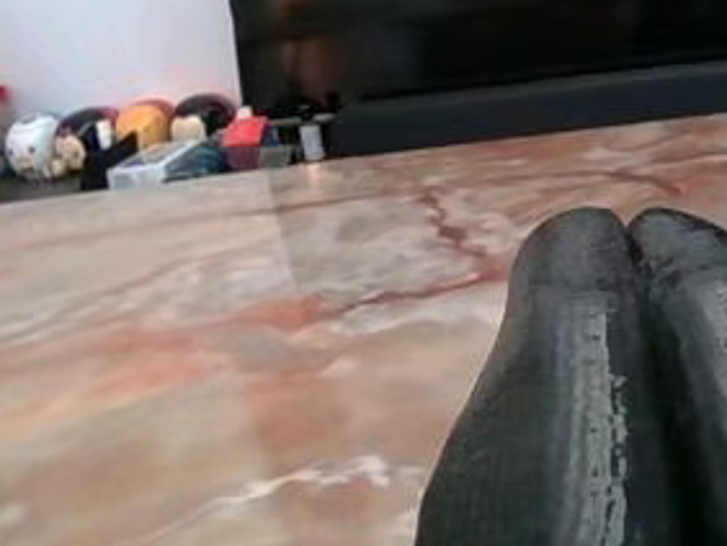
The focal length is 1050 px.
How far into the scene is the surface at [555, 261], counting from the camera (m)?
Around 0.08 m.
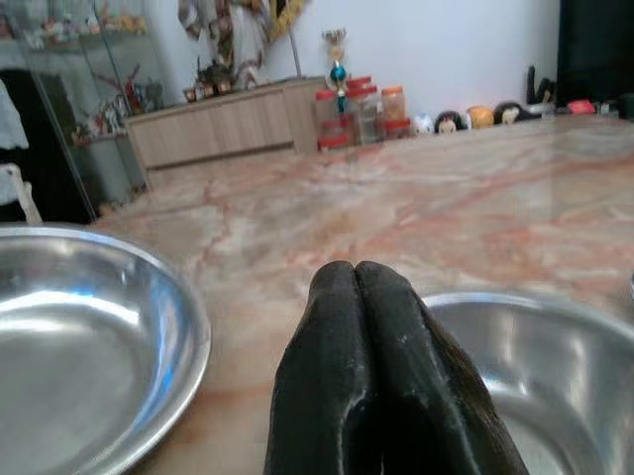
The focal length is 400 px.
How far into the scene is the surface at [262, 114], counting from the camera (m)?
Around 1.19 m.
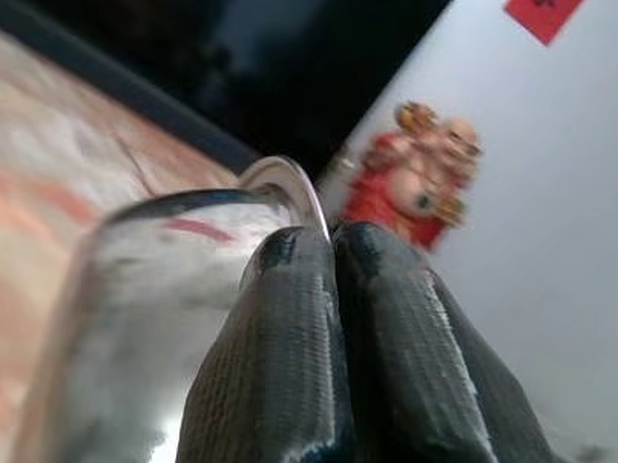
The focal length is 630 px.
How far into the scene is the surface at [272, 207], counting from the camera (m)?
Around 0.15 m.
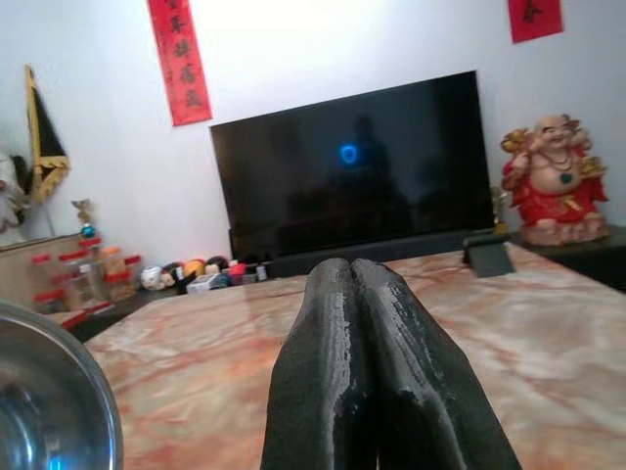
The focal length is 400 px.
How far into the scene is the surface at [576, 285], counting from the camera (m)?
Around 0.56 m.
